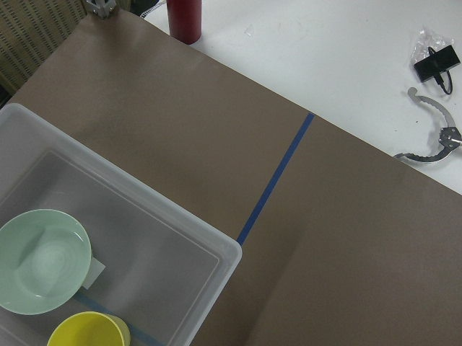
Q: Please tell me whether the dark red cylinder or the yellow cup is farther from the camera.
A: dark red cylinder
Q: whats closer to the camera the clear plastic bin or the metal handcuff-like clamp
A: clear plastic bin
